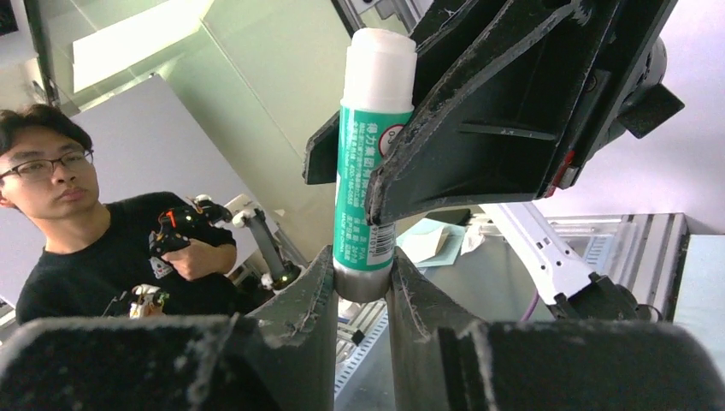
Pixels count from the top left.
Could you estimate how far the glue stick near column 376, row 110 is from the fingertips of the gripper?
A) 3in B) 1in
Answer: A
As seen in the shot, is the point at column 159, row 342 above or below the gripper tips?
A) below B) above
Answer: A
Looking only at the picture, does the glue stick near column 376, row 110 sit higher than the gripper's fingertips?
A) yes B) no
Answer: A
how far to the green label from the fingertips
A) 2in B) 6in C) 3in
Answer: A
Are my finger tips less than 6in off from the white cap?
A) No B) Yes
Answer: B
